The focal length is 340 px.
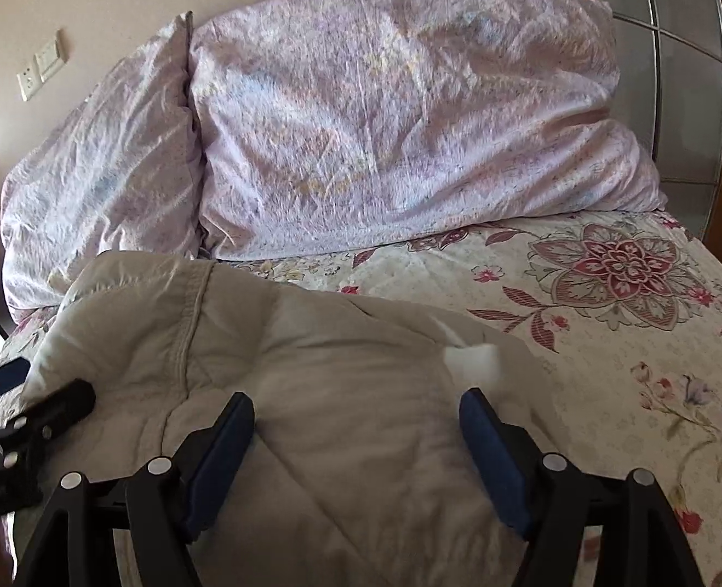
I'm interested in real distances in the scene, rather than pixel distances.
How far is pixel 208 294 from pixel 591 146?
1.254 ft

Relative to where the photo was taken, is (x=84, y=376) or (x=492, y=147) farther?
(x=492, y=147)

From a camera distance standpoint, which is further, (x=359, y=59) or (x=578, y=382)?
(x=359, y=59)

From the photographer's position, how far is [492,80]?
26.9cm

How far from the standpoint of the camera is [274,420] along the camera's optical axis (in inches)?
4.26

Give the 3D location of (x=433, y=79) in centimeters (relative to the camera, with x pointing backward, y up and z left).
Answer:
(-27.1, 20.4, -6.9)

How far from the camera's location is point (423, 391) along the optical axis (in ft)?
0.380

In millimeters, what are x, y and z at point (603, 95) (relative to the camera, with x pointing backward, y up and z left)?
(-277, 244, -293)

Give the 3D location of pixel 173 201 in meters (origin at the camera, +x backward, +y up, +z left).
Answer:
(-0.366, 0.117, 0.233)

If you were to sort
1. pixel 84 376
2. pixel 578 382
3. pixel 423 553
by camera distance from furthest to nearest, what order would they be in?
pixel 578 382 → pixel 84 376 → pixel 423 553

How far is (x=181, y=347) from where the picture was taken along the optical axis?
13.8 cm

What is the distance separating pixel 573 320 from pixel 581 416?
81 millimetres

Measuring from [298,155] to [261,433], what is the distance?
29.8 centimetres

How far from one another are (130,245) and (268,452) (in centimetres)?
38.7

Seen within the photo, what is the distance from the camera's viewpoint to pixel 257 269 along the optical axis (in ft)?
1.168

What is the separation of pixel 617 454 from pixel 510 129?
292 mm

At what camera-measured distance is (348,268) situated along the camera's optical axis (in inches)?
12.55

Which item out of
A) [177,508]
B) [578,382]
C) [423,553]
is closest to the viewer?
[177,508]

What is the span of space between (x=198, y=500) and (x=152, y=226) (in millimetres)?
392

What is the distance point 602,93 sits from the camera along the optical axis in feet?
0.912

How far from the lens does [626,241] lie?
10.60 inches

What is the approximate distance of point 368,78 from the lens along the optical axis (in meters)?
0.284

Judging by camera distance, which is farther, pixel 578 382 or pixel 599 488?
pixel 578 382
